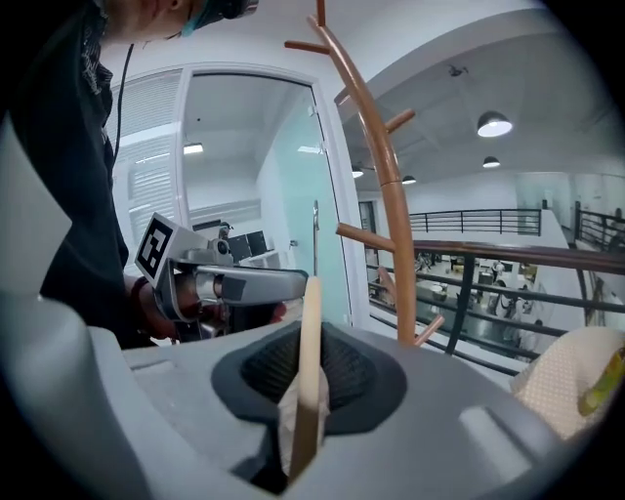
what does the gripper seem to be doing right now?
holding a flat, light wooden-looking piece
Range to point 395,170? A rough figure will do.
177 mm
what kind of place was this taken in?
indoors, upper level overlooking a work area
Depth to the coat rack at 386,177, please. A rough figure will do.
182 mm
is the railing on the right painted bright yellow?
No, the railing has dark bars with a brown top rail.
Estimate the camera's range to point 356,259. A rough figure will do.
1101 mm
